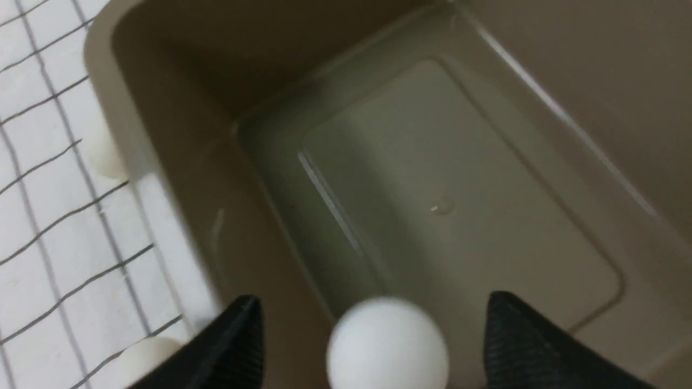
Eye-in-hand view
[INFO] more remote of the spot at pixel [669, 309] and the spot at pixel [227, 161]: spot at pixel [227, 161]
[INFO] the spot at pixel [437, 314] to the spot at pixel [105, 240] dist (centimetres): 19.7
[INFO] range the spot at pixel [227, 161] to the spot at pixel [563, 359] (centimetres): 21.3
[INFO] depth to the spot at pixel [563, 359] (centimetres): 8.3
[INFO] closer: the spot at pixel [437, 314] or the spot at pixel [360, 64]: spot at pixel [437, 314]
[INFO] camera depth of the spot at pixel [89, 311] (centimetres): 27.5
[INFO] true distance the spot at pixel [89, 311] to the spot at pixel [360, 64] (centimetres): 21.0
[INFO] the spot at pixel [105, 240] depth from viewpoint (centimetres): 29.1
